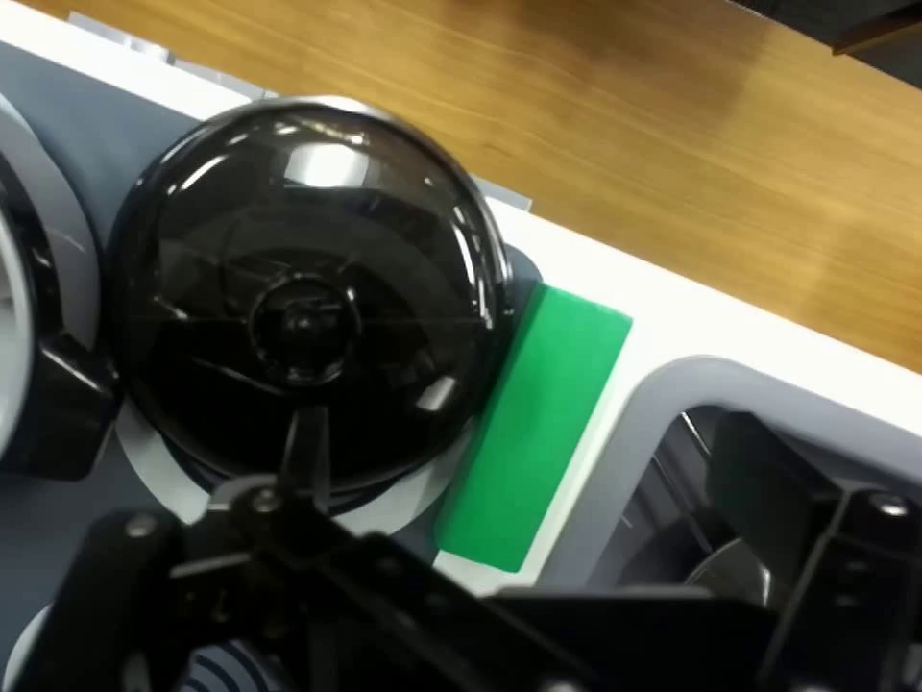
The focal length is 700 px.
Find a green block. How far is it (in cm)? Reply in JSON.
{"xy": [535, 428], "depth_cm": 21.5}
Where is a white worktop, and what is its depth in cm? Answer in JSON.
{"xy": [738, 333], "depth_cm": 22.4}
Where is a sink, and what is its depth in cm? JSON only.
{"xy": [645, 424], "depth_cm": 22.9}
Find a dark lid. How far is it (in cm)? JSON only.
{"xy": [308, 289], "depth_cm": 20.3}
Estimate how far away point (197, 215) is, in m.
0.198
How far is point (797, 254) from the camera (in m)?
0.753
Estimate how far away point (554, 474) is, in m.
0.218
